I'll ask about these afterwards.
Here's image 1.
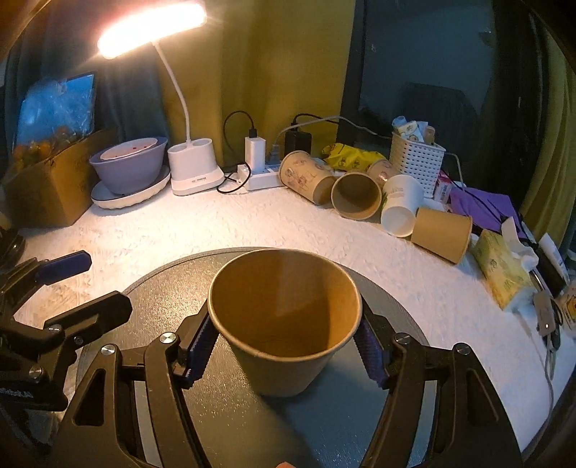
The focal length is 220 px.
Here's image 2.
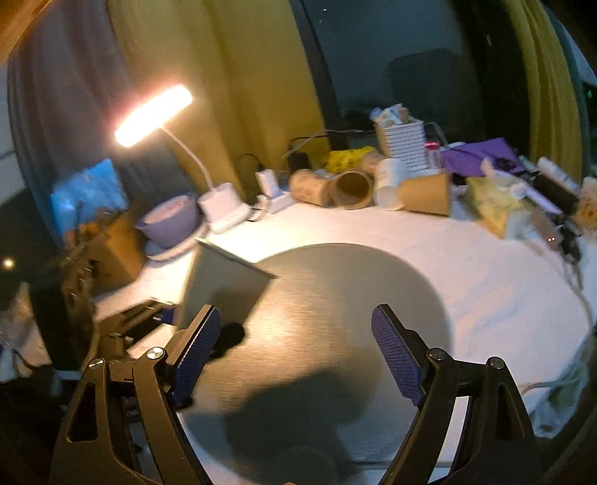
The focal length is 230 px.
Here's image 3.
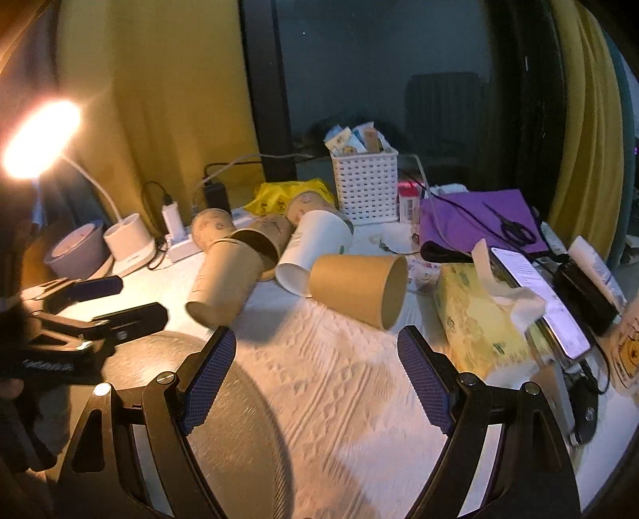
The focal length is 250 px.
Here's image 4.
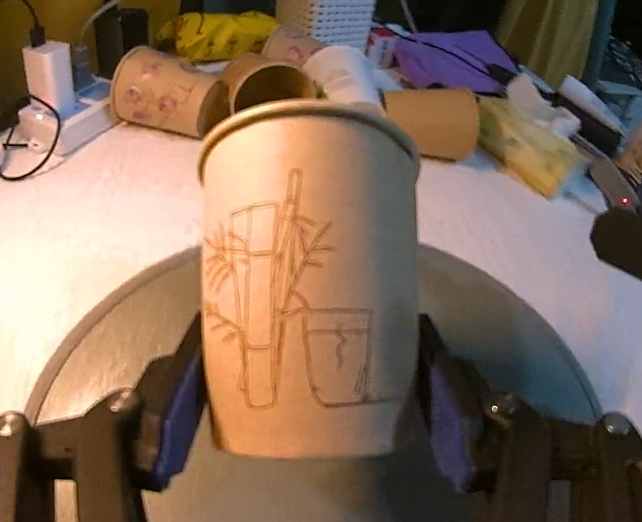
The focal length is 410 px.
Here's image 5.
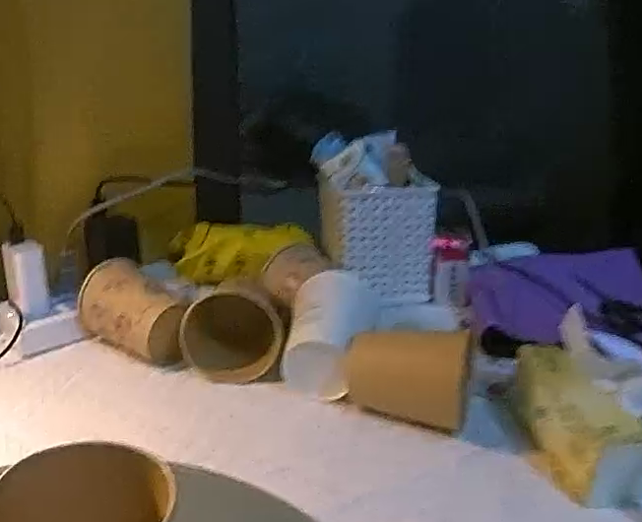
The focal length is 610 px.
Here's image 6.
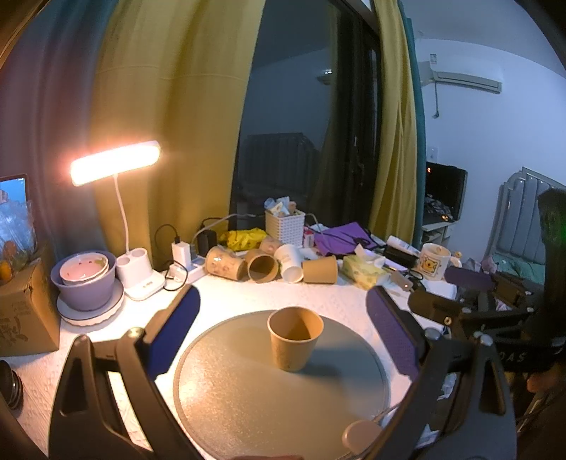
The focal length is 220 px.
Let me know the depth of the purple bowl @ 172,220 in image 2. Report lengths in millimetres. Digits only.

428

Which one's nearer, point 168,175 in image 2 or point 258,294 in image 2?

point 258,294 in image 2

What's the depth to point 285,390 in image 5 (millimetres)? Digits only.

435

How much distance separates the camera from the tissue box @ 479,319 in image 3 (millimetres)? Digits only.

159

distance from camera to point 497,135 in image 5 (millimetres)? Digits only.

979

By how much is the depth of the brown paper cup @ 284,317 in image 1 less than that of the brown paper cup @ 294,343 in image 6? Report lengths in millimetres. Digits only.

92

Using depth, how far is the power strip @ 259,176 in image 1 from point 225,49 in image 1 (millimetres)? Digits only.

255

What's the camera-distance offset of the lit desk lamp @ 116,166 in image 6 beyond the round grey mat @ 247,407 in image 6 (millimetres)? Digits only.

41

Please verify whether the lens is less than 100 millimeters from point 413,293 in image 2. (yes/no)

no

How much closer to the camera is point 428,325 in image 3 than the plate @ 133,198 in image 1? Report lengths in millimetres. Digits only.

90

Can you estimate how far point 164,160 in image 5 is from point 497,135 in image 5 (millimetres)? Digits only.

630

